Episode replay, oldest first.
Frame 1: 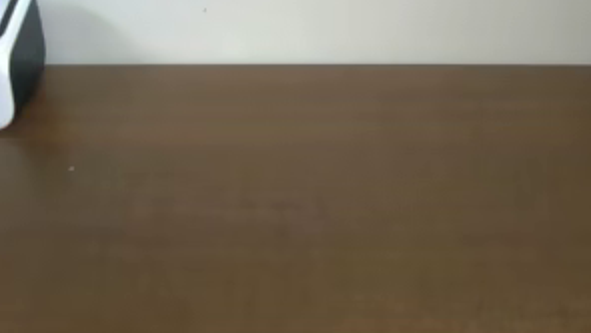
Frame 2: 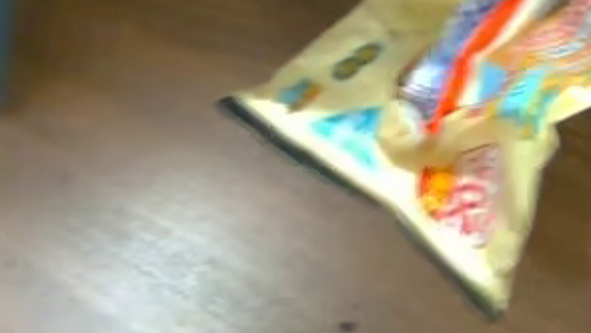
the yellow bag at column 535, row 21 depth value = 20 cm
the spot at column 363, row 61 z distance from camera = 25 cm
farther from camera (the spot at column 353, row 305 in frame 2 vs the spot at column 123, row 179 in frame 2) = the spot at column 123, row 179 in frame 2
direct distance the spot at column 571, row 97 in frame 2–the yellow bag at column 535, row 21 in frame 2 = 5 cm
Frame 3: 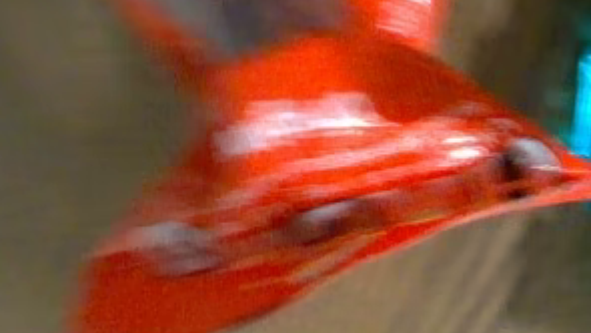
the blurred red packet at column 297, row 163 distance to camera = 12 cm
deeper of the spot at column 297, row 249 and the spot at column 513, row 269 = the spot at column 513, row 269
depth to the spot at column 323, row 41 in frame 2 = 27 cm
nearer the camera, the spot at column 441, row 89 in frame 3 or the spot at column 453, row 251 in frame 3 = the spot at column 441, row 89 in frame 3
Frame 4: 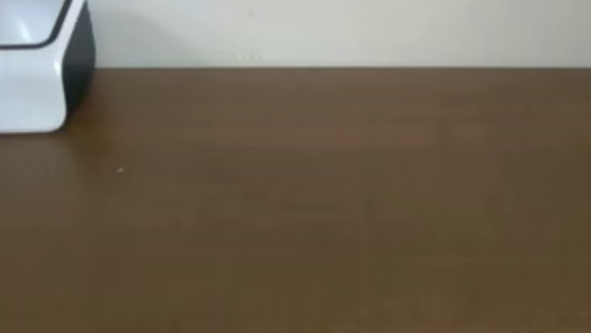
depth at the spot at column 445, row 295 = 35 cm
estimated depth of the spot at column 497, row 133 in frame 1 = 51 cm
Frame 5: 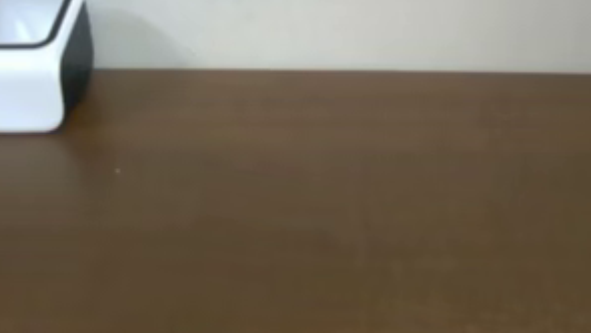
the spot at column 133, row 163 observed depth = 49 cm
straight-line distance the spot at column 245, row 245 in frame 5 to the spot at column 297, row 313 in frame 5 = 7 cm
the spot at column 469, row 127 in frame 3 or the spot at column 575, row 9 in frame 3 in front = the spot at column 469, row 127 in frame 3
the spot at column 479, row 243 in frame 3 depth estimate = 17 cm
